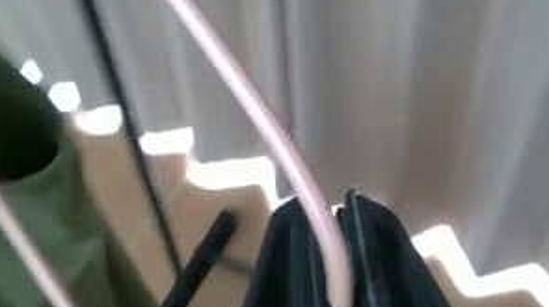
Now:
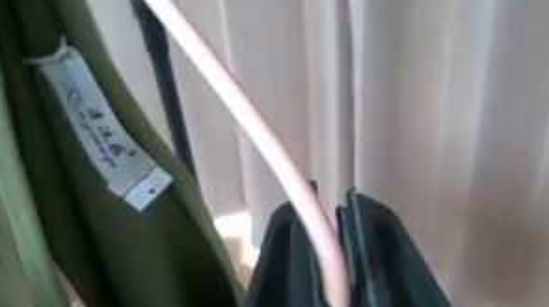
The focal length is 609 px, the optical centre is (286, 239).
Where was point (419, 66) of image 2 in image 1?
out of view
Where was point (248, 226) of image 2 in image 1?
[190, 142]
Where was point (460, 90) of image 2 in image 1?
out of view
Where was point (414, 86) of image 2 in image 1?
out of view
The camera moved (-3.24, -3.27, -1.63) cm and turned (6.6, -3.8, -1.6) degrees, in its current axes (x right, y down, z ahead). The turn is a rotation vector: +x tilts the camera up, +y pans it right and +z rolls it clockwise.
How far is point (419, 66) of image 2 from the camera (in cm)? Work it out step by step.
Same point in image 1: out of view, so can't triangulate
Depth ≈ 83.5 cm
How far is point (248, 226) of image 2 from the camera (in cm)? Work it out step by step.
Same point in image 1: (190, 142)
Lens distortion: small
Corrected for the turn = (190, 142) rotated by (-6.6, 3.8, 1.6) degrees = (234, 211)
Disparity in y = 211 - 226 = -15 px
Pixels from centre = 211 - 239 = -28 px
Depth = (focal length * move down - pixels from centre * move ahead) / disparity = (609 * (-3.27) - (-28) * (-1.63)) / (-15) = (-1991.43 - 45.64) / (-15) = -2037.07 / (-15) = 135.8 cm
